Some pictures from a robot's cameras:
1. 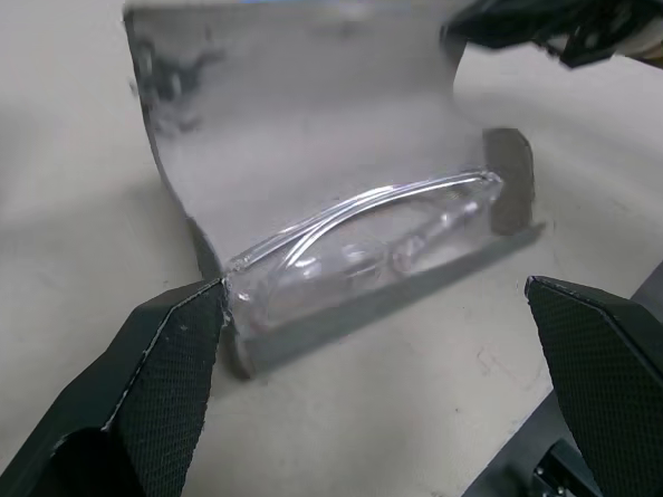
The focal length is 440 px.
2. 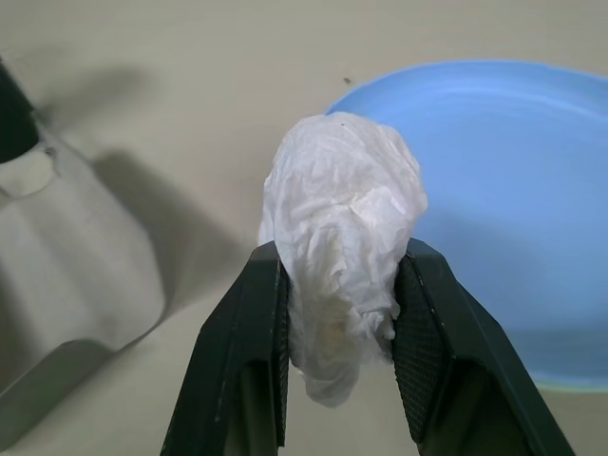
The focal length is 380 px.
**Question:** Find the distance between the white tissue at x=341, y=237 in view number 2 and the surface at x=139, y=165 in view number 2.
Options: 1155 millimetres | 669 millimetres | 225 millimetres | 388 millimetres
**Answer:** 225 millimetres

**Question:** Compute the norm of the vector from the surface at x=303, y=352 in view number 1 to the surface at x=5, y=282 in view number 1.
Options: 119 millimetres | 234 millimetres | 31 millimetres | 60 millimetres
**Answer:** 119 millimetres

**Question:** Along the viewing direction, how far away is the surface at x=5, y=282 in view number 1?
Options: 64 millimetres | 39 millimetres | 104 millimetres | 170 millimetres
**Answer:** 170 millimetres

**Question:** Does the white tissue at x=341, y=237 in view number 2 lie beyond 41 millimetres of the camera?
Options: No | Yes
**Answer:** Yes

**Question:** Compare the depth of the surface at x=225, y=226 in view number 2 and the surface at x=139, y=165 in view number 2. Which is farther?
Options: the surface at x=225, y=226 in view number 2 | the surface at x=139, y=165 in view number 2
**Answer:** the surface at x=139, y=165 in view number 2

